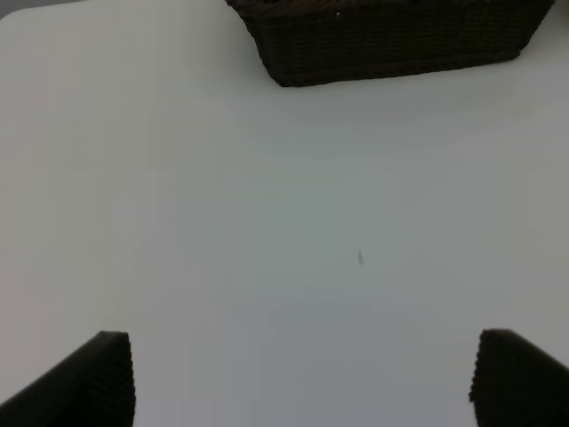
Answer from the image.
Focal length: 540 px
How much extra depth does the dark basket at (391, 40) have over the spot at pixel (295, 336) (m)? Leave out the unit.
0.096

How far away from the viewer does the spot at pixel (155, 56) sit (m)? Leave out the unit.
0.542

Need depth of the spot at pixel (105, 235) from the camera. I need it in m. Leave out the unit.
0.424

